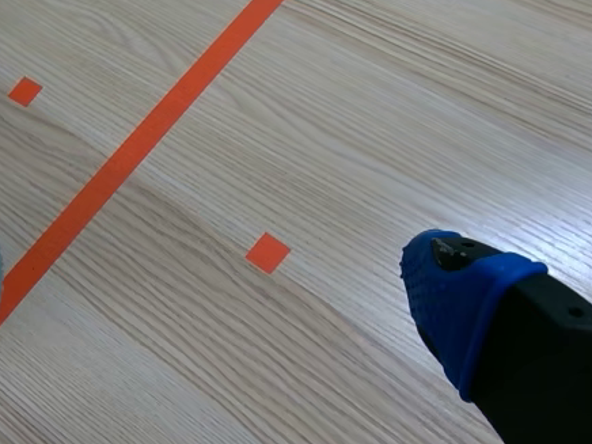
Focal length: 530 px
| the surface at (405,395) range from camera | 11.1 inches |
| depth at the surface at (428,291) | 4.0 inches |
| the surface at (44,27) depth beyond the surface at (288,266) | 3.2 inches |
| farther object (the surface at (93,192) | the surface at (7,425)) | The surface at (93,192) |
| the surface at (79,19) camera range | 15.5 inches |
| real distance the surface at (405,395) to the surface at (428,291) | 7.8 inches |
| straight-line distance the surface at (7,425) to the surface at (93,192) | 5.8 inches |
